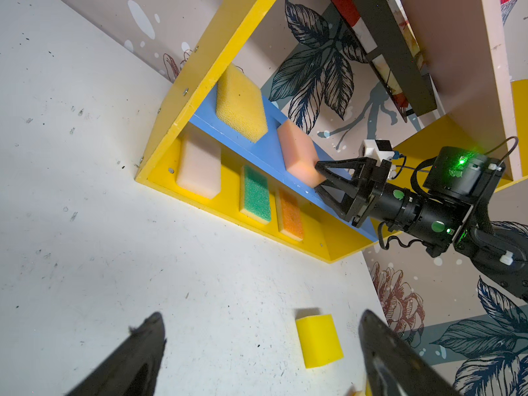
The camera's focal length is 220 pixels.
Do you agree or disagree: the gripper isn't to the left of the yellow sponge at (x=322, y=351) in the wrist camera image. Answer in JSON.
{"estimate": "disagree"}

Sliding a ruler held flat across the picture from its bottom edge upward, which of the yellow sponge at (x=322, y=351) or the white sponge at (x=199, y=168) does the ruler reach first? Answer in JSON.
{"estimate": "the yellow sponge"}

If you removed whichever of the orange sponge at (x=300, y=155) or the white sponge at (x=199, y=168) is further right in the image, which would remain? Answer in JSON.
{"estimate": "the white sponge"}

